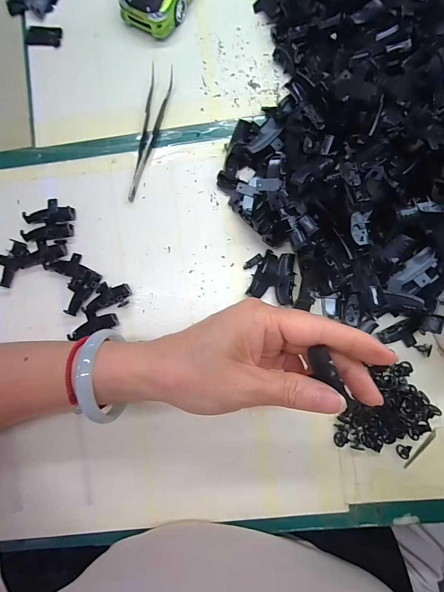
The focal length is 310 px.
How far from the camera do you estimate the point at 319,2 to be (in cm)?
24.0

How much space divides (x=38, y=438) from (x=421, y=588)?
46.0cm

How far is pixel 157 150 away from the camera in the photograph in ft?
0.888

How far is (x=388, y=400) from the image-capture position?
0.240 metres

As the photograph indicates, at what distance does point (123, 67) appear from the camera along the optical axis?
0.276 m

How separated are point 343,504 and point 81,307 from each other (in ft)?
0.886

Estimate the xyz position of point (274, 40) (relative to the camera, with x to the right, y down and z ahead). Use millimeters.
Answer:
(46, -224, 268)

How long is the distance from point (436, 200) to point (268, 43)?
200 mm

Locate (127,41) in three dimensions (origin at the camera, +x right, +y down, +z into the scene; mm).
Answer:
(-86, -232, 278)

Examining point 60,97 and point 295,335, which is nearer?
point 295,335

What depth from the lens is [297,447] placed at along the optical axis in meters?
0.249

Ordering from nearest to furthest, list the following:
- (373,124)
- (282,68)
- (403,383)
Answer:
1. (373,124)
2. (403,383)
3. (282,68)

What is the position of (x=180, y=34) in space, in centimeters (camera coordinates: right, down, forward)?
(-3.7, -23.6, 27.6)

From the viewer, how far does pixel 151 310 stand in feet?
0.862

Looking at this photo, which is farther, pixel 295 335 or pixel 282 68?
pixel 282 68

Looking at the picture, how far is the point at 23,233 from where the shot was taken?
0.262 m

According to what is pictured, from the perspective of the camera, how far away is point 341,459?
0.813 ft

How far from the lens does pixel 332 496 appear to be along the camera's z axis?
0.811ft

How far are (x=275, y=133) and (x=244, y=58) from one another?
0.313 feet

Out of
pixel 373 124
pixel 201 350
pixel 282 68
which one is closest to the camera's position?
pixel 201 350

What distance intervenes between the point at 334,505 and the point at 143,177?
0.318 metres

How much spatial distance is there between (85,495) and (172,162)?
0.293 m
